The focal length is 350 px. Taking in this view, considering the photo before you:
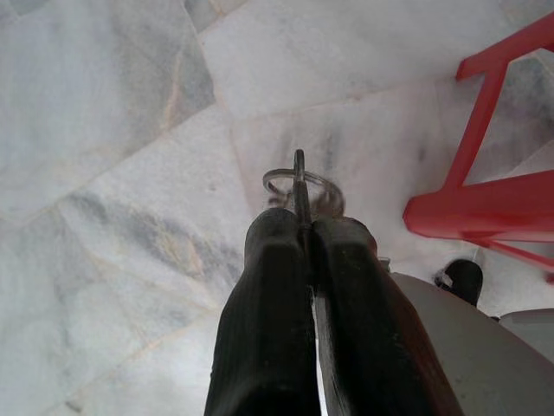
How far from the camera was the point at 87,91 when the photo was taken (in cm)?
64.5

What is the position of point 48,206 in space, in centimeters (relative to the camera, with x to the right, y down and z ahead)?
(-43.0, 0.0, 64.8)

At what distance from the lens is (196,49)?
0.639 m

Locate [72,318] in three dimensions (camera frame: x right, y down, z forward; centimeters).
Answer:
(-38.5, 20.7, 64.6)

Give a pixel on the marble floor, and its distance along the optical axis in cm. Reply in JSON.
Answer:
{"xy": [112, 130], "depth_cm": 64.4}

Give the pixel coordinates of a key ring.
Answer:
(279, 172)

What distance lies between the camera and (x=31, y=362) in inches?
25.52

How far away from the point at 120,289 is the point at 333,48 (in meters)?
0.587

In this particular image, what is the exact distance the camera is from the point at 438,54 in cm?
63.2

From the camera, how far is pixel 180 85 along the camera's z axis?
0.640 m

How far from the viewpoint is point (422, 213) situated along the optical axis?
1.900ft

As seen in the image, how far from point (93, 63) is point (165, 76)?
137 mm

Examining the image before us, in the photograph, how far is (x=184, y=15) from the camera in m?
0.639

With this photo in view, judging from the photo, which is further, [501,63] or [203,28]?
[203,28]

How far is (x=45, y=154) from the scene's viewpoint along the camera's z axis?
647mm

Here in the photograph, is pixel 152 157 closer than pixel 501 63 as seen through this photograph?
No

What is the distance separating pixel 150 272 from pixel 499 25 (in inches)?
30.56

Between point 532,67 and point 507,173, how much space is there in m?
0.198
